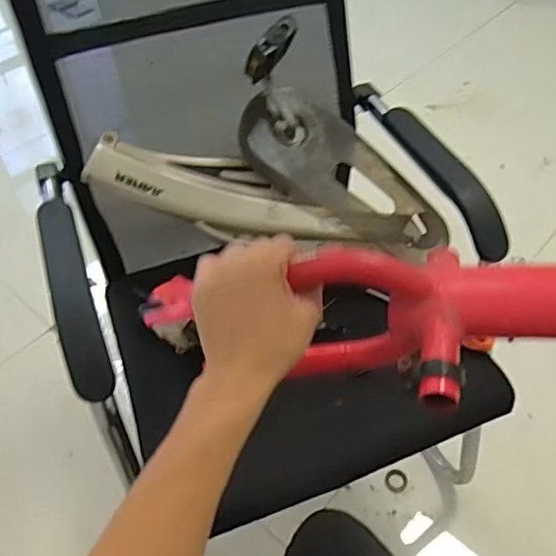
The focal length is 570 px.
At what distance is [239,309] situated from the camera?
1.283 feet

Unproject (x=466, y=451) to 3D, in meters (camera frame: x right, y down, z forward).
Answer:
(0.330, 0.302, 1.001)

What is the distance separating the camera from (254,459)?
0.667 m

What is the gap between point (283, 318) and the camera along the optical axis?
15.67 inches

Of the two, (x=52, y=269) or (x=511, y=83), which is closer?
(x=52, y=269)

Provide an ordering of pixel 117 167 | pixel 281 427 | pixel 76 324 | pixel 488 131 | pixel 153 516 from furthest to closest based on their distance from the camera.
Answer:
pixel 488 131 > pixel 117 167 > pixel 281 427 > pixel 76 324 > pixel 153 516

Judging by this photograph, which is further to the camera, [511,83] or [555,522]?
[511,83]

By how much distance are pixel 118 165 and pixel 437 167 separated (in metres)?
0.423

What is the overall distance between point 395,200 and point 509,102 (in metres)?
1.664

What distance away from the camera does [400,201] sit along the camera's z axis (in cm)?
82.6

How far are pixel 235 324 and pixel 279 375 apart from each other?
4.6 cm

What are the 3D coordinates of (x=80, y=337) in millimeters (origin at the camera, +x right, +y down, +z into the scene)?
(-208, 62, 603)

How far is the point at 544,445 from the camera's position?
1.178 meters

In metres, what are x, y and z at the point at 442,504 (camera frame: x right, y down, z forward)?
(0.319, 0.440, 1.114)

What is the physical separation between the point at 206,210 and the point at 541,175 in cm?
134.5

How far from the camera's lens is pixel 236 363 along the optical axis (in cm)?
38.5

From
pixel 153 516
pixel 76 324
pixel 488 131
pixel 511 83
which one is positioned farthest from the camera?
pixel 511 83

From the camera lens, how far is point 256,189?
0.807m

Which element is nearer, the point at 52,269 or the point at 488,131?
the point at 52,269

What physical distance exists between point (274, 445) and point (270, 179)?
359mm

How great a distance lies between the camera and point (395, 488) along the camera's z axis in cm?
112.0

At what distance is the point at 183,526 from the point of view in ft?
1.122

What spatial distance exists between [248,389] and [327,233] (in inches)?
17.59
